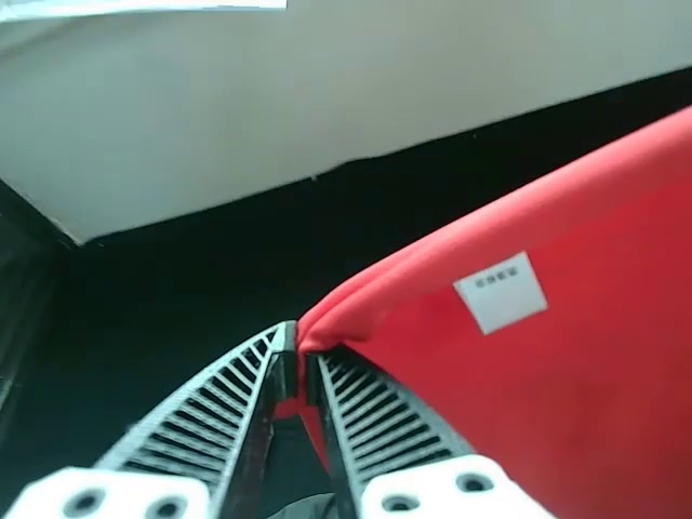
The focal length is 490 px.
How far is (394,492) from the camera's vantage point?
7.3 cm

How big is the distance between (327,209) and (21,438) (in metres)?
0.500

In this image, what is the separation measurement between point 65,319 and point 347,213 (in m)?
0.481

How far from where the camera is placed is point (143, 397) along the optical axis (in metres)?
0.582

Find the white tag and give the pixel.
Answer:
(500,292)

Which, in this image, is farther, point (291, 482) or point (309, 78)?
point (309, 78)

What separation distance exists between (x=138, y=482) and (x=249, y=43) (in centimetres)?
54.7

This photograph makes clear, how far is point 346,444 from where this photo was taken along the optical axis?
0.286 ft

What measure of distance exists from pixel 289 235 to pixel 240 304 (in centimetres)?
12.0

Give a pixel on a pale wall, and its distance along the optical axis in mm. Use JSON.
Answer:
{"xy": [324, 87], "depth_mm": 587}

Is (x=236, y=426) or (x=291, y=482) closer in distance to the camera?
(x=236, y=426)

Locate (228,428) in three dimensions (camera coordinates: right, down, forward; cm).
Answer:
(-2.2, 3.3, 9.1)

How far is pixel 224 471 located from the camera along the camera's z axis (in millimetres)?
81

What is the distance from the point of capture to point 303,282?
595 millimetres

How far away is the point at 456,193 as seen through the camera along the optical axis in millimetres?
582

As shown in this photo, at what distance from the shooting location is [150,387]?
1.925ft

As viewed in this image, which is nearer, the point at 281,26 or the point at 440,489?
the point at 440,489

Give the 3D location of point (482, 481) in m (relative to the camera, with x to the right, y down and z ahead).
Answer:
(0.021, 0.036, 0.076)

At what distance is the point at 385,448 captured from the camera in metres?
0.086
